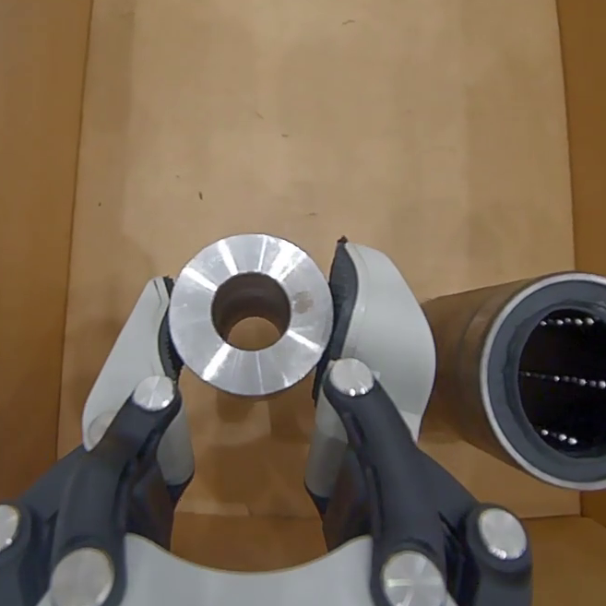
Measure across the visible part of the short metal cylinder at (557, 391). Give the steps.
Actual size ≈ 4.9 cm
Opposite edges: (545, 277), (567, 486)
Size in the image = √((567 - 545)² + (486 - 277)²) = 210 px
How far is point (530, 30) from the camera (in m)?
0.19
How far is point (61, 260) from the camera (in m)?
0.17
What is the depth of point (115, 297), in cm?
17.3
